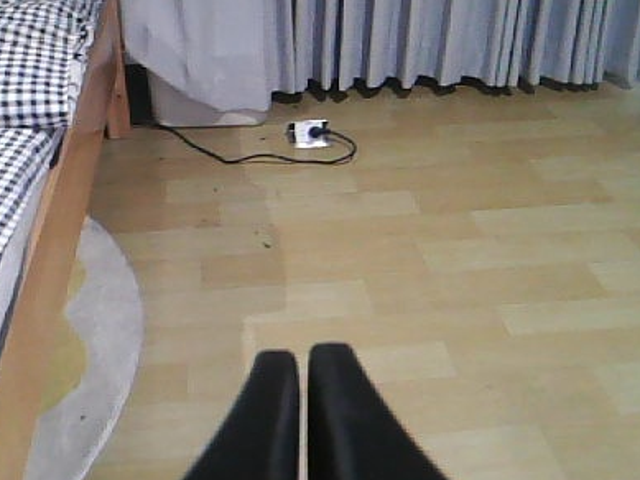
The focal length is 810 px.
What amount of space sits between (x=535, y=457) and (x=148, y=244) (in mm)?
909

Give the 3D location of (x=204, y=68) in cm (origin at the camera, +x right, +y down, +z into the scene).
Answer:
(-29.6, -44.4, 208.4)

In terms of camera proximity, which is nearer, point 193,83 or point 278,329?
point 278,329

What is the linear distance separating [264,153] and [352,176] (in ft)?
0.866

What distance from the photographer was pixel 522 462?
129.0 centimetres

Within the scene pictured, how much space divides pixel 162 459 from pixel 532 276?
85.5 centimetres

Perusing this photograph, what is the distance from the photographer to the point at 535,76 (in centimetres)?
249.2

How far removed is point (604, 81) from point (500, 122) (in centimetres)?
50.1

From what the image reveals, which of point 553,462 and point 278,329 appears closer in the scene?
point 553,462

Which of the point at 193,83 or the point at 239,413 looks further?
the point at 193,83

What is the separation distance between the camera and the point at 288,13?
2.238 metres

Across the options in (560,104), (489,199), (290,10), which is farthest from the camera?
(560,104)

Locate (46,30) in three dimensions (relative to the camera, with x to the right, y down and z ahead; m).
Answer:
(-0.456, -0.351, 1.345)

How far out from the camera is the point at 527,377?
4.776 ft

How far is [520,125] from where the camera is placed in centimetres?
232.8

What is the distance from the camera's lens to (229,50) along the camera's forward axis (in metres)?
2.084

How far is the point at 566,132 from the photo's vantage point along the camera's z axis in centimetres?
230.7

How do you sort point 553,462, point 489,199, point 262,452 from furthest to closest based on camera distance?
1. point 489,199
2. point 553,462
3. point 262,452

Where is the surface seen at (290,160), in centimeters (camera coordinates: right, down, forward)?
(-7.6, -21.0, 213.5)

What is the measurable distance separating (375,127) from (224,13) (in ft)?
1.776

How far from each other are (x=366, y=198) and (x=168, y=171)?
504 millimetres

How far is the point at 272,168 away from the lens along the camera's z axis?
2.088 m

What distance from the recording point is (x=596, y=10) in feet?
7.770
